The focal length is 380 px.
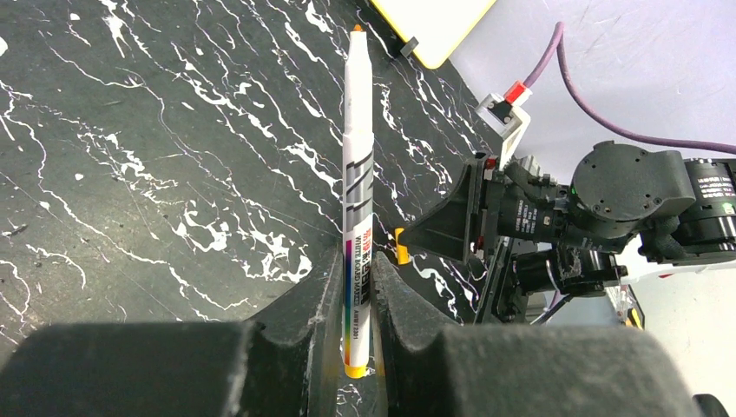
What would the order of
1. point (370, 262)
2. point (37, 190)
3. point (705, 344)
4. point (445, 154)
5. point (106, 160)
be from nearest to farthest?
point (370, 262)
point (37, 190)
point (106, 160)
point (445, 154)
point (705, 344)

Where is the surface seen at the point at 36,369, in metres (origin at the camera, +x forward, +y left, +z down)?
(0.031, 0.028, 0.013)

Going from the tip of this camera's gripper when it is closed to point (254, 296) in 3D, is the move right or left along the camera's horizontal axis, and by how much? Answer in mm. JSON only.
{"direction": "left", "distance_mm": 86}

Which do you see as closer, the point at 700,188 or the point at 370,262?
the point at 370,262

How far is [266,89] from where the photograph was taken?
0.374 m

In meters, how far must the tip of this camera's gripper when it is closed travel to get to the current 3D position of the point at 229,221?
0.194

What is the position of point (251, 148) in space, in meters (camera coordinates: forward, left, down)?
(0.344, 0.101, -0.059)

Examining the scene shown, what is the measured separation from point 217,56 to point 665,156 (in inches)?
14.76

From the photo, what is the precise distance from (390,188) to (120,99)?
285 mm

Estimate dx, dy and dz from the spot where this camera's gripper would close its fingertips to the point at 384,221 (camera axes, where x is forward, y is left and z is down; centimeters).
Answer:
(28.5, -2.9, -0.8)

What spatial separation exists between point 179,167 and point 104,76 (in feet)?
0.273

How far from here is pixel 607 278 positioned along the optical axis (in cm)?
46.9

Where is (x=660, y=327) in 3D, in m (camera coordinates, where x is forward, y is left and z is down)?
(2.337, -1.884, 0.725)

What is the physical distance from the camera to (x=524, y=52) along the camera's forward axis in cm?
63.8

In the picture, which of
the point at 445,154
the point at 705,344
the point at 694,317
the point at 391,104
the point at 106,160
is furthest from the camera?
the point at 694,317

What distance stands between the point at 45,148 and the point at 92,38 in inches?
3.79

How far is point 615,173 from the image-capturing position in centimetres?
26.4

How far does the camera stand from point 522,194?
0.343 meters

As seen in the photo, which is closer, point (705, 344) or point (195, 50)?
point (195, 50)

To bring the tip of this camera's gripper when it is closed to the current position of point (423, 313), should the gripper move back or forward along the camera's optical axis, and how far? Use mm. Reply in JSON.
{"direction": "back", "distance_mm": 65}

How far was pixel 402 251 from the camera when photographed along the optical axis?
431 mm

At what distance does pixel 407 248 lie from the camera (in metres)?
0.436

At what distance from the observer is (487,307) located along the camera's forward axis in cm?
51.9

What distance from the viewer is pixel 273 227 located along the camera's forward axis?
1.106ft

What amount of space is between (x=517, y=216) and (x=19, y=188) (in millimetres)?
373

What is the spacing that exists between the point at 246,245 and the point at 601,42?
0.618m

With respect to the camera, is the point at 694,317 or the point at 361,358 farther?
the point at 694,317
